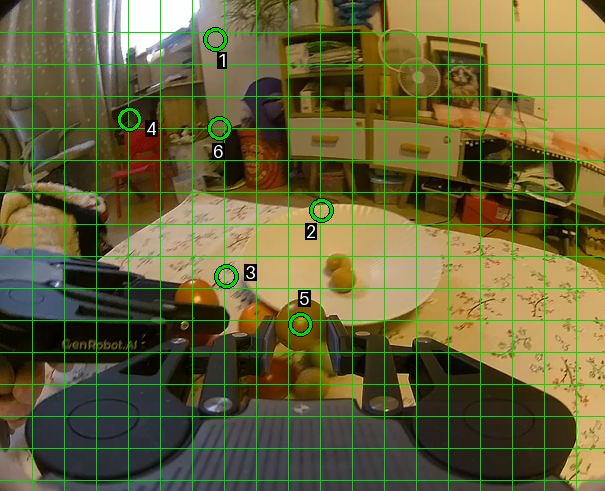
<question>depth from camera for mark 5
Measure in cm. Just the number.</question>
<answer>13.6</answer>
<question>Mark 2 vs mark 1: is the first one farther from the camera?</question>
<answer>No</answer>
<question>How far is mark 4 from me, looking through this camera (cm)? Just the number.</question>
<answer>176.0</answer>
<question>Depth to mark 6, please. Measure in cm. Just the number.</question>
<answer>170.3</answer>
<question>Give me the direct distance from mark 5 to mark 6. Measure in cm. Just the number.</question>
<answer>188.5</answer>
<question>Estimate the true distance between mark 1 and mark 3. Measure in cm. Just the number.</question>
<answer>178.8</answer>
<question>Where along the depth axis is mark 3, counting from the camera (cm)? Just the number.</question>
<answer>34.0</answer>
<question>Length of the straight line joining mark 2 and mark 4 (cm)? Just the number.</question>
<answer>222.9</answer>
